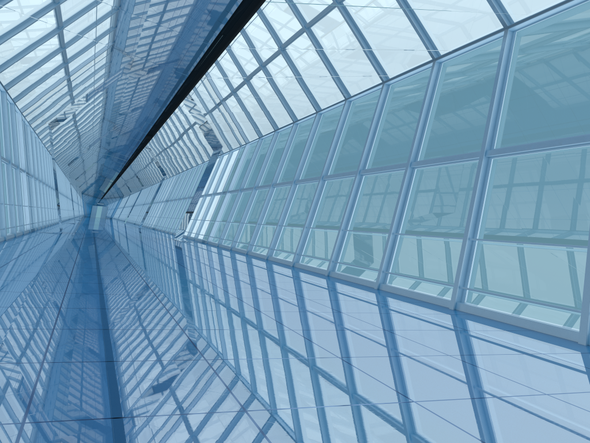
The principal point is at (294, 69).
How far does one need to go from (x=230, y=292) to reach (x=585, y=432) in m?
4.87

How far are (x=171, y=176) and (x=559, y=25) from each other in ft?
143

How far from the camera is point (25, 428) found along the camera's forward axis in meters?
2.07

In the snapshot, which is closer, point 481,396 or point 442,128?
point 481,396

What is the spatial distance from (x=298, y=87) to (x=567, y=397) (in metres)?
8.76

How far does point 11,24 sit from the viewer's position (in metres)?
9.45

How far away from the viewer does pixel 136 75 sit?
10.5 m

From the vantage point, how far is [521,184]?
1848 inches

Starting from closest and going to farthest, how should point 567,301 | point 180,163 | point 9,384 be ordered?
point 9,384 → point 180,163 → point 567,301

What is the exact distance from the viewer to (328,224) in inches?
1306

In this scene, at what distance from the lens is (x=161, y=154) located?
2355cm

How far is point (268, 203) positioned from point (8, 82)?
29.2 feet

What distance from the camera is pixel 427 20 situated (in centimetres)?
757

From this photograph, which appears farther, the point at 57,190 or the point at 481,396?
the point at 57,190

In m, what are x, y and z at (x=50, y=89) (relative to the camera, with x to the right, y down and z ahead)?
(-7.01, 0.59, 14.02)

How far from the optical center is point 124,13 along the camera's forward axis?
751 cm

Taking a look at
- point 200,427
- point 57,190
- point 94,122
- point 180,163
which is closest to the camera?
point 200,427

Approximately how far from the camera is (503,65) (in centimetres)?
823

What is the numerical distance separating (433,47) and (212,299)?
19.3ft

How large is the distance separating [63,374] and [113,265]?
6816 millimetres

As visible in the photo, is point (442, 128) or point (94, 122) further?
point (442, 128)

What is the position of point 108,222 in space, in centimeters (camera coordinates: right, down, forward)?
(-1932, 1585, 5040)

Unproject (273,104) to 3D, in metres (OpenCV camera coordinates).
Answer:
(-0.59, 0.95, 13.29)
